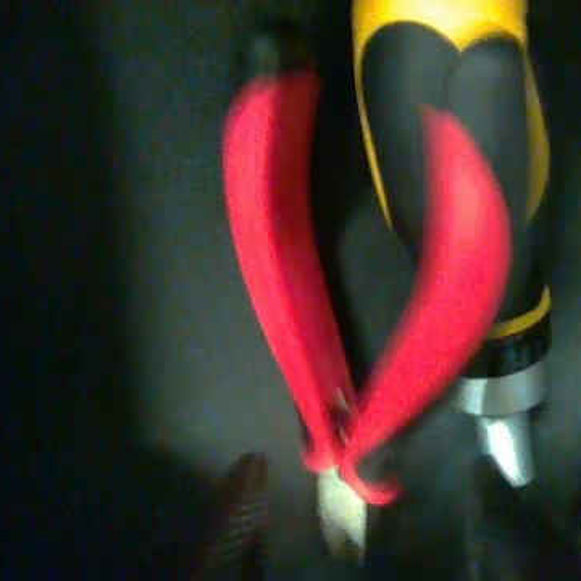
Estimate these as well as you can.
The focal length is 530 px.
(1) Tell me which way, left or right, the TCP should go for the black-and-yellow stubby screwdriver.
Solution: Right.
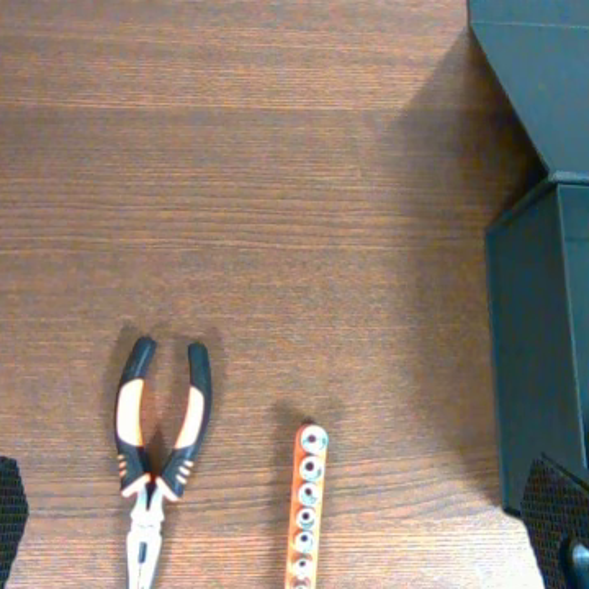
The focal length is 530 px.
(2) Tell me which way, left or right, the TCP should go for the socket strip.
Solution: Right.
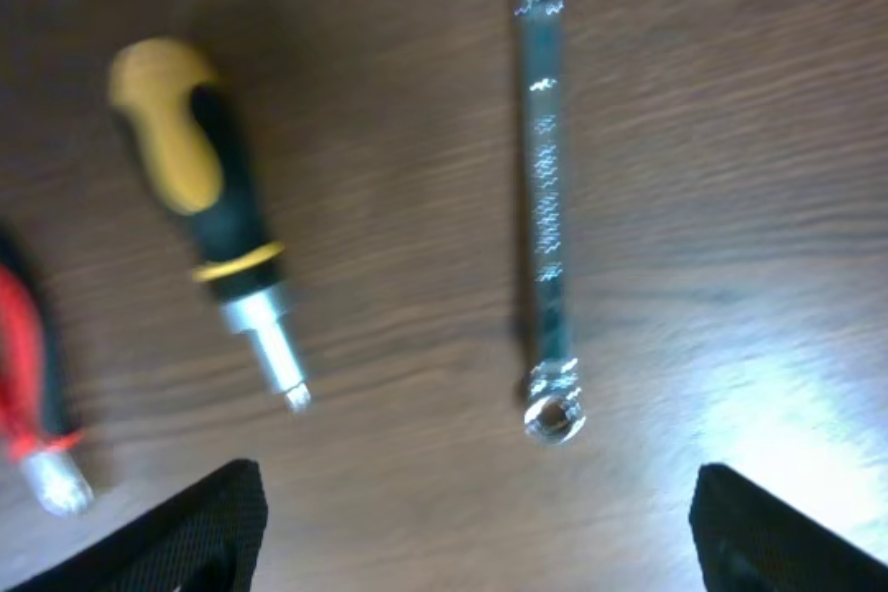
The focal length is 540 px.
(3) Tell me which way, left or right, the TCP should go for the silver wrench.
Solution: Right.
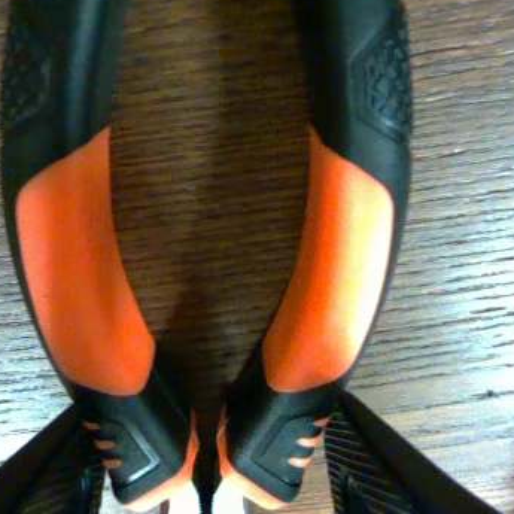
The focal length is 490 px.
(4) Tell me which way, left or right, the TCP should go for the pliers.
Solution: Left.
